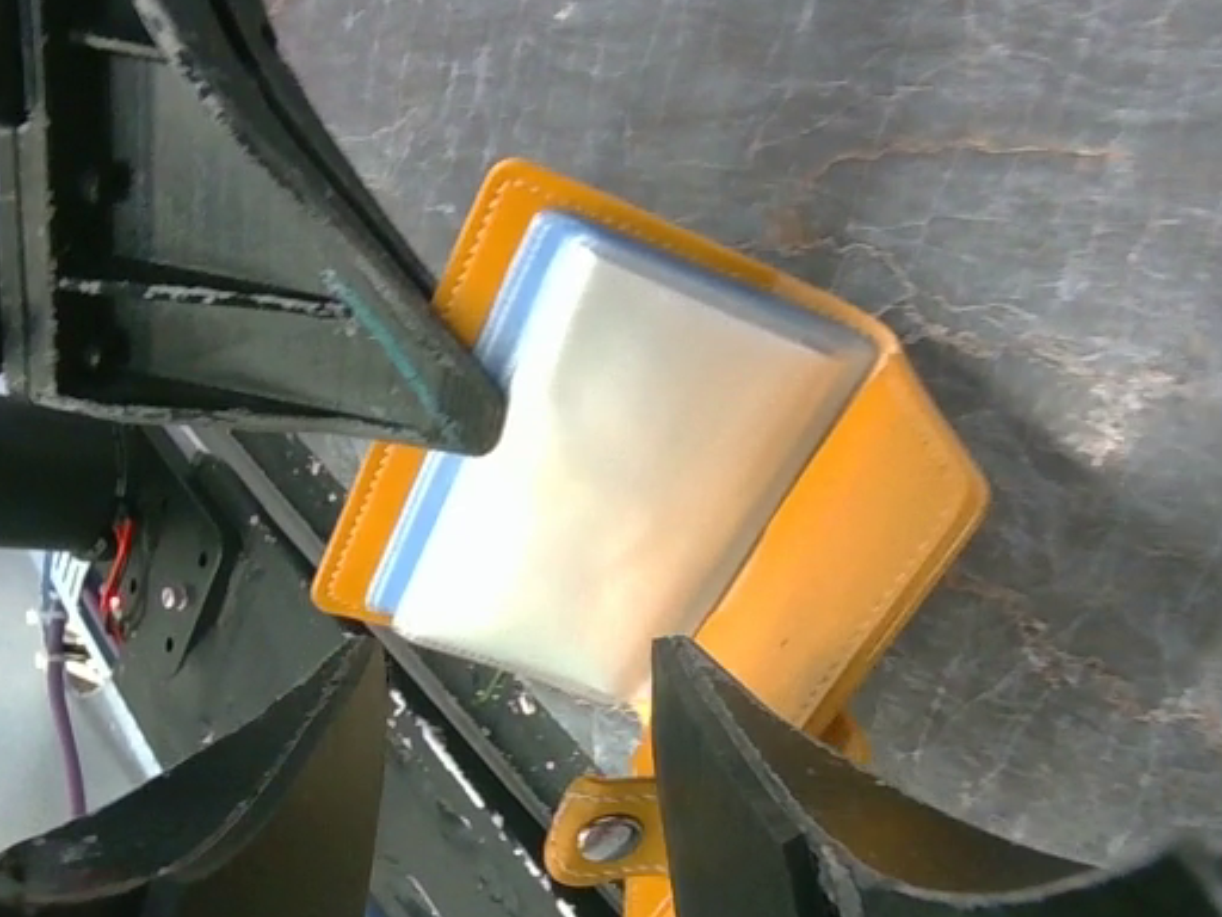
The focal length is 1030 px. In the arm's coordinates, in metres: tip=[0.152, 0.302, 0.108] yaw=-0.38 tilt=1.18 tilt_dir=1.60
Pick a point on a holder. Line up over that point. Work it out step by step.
Holder: at (869, 521)
Where the gripper would land: (765, 660)
Error right in the picture ≈ 0.024 m
Error up in the picture ≈ 0.024 m
Picture right, in the arm's axes = (cos(yaw), sin(yaw)) = (cos(-0.38), sin(-0.38)) = (0.929, -0.371)
Picture up, in the arm's axes = (-sin(yaw), cos(yaw)) = (0.371, 0.929)
Move = error right · picture right + error up · picture up = 0.024 · (0.929, -0.371) + 0.024 · (0.371, 0.929) = (0.031, 0.013) m
Target = tip + move = (0.152, 0.302) + (0.031, 0.013) = (0.183, 0.315) m
Length of the move = √(0.031² + 0.013²) = 0.034 m
Lined up to begin with (within 0.02 m)? 0.034 ≥ 0.02, so no
